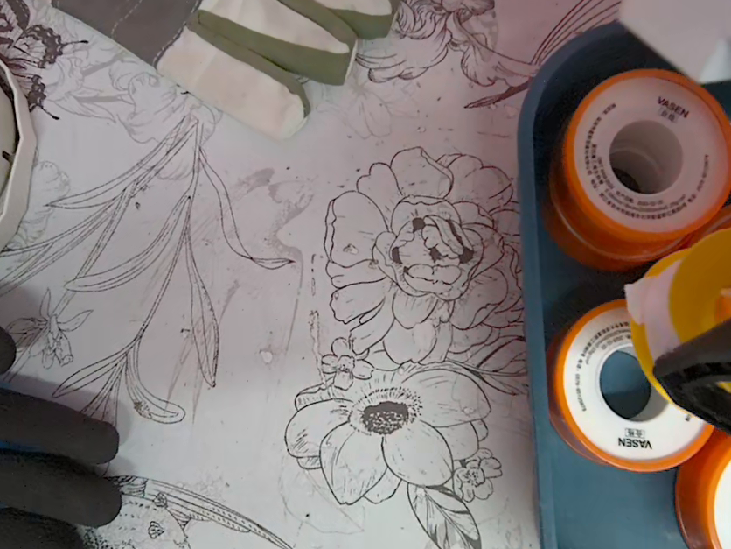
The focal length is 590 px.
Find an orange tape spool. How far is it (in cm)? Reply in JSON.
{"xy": [649, 158], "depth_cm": 27.3}
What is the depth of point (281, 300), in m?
0.309
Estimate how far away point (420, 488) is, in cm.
28.6
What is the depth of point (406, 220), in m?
0.312
